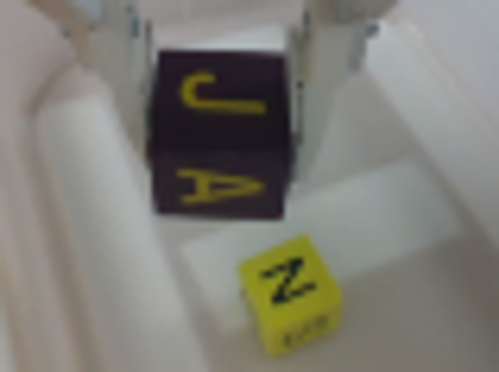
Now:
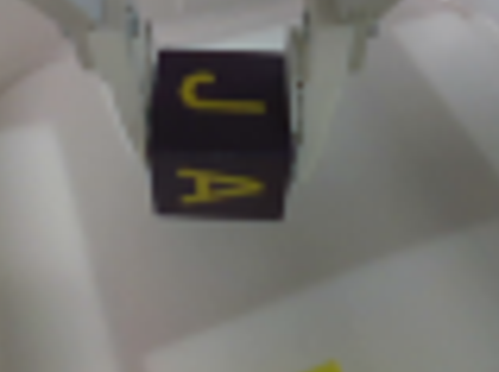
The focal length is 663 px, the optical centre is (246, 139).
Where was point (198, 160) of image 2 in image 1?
moved
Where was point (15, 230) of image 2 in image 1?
[88, 169]
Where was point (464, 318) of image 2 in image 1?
[382, 218]
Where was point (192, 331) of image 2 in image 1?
[212, 228]
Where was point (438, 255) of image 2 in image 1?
[368, 182]
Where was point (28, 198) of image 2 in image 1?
[94, 149]
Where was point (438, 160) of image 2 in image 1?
[369, 123]
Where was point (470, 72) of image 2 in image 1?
[392, 64]
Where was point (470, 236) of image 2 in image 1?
[388, 170]
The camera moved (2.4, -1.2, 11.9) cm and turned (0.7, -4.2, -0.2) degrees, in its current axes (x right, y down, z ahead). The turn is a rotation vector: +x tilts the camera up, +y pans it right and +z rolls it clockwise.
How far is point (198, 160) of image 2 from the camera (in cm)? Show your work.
In image 1: it moved, so can't triangulate
Depth ≈ 17.5 cm
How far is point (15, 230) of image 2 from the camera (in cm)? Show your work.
In image 1: (88, 169)
Lens distortion: small
With the camera's turn undone = (88, 169) rotated by (-0.7, 4.2, 0.2) degrees = (138, 176)
Disparity in x = 138 - 15 = 123 px
Pixels from centre = 138 - 246 = -108 px
Depth = (focal length × move right - pixels from centre × move ahead) / disparity = (663 × 2.4 - (-108) × 11.9) / 123 = (1591.2 - (-1285.2)) / 123 = 2876.4 / 123 = 23.4 cm
